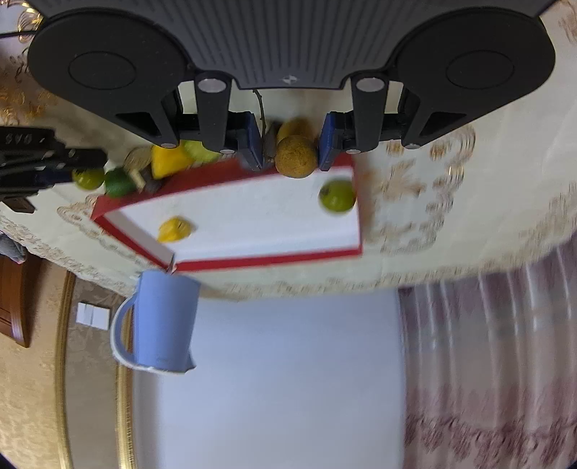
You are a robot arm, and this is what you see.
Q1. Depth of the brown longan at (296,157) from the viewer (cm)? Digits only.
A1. 14.0

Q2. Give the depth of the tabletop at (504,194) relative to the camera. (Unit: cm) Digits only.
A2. 26.7

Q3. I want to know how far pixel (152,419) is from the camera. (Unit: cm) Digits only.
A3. 82.4

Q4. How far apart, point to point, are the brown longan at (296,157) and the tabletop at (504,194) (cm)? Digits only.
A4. 30.3

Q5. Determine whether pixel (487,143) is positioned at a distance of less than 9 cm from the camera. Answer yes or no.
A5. No.

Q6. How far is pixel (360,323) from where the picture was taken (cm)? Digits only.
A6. 123.2

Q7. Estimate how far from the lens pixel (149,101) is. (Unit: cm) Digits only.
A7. 6.2

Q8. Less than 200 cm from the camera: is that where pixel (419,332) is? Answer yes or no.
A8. Yes.

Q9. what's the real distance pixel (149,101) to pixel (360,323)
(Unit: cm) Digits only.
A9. 132.8

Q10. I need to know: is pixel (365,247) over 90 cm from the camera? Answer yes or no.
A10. No.

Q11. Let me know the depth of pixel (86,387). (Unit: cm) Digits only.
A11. 72.5

